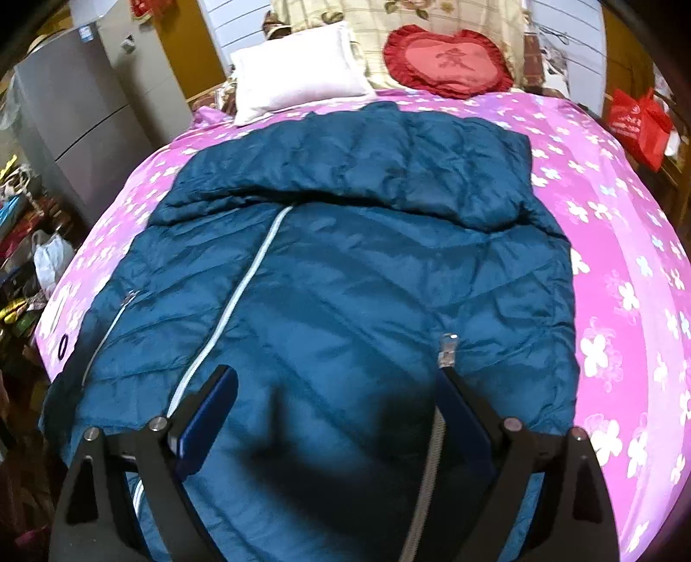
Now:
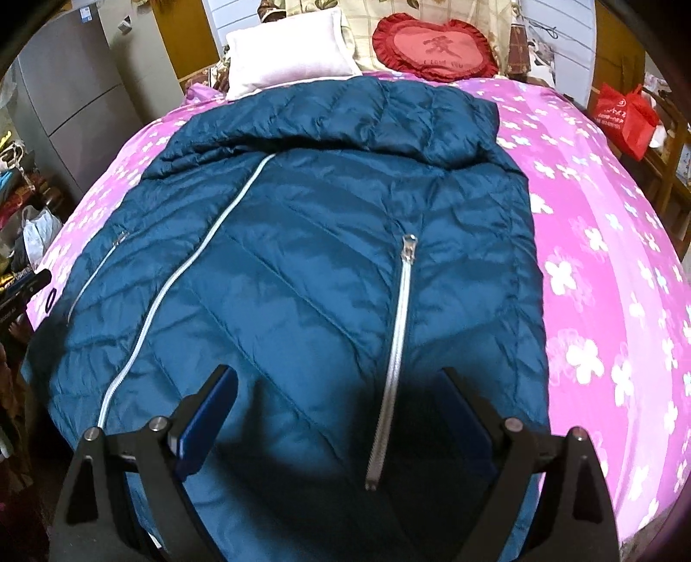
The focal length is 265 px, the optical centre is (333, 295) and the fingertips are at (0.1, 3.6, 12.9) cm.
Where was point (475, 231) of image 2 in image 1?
[517, 323]
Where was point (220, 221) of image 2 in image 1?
[234, 300]
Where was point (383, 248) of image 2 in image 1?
[421, 354]
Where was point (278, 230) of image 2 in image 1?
[303, 331]
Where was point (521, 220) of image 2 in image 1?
[565, 303]
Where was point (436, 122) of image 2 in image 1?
[472, 172]
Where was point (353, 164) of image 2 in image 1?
[381, 230]
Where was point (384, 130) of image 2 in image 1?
[415, 185]
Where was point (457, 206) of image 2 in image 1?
[499, 291]
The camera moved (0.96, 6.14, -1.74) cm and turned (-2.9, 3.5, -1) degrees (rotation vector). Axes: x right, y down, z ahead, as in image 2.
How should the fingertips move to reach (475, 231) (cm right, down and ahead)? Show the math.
Same point in image 1: (517, 323)
Lens distortion: too large to triangulate
Depth ~ 16.9 cm
Right of the camera ~ 10.3 cm
Down from the camera ~ -4.7 cm
From the fingertips = (right, down, depth) - fingertips = (10.3, -4.7, 16.9) - (0.1, 3.6, 12.9) = (10.2, -8.3, 4.0) cm
If I closed now, would that point be between the fingertips? no
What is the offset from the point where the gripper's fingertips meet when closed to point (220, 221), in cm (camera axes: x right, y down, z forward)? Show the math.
Same point in image 1: (234, 300)
Lens distortion: too large to triangulate
Depth ~ 23.0 cm
Right of the camera ~ -10.9 cm
Down from the camera ~ -7.1 cm
From the fingertips = (right, down, depth) - fingertips = (-10.9, -7.1, 23.0) - (0.1, 3.6, 12.9) = (-11.0, -10.7, 10.1) cm
If I closed now, would that point be between the fingertips? no
